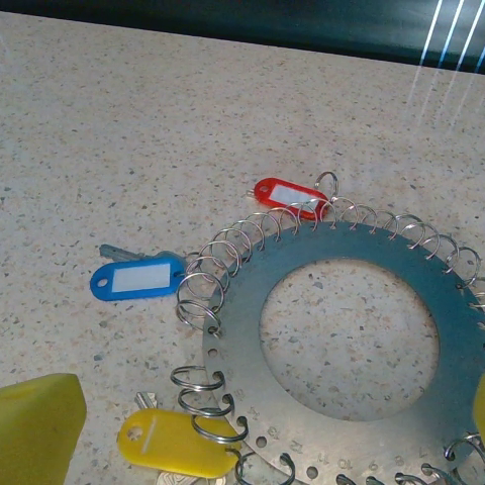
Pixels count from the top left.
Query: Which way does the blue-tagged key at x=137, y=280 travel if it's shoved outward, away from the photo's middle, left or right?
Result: left
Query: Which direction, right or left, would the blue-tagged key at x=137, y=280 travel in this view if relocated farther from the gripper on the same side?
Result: left
